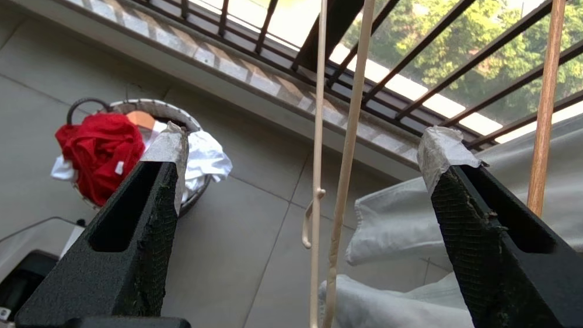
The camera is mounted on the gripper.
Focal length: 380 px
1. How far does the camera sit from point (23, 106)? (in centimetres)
127.8 cm.
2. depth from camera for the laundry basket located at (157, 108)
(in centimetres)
107.5 cm.
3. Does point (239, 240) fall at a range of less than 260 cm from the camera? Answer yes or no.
Yes.
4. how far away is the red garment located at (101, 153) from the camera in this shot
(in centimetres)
93.5 cm.
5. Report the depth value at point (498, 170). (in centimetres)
62.3 cm.
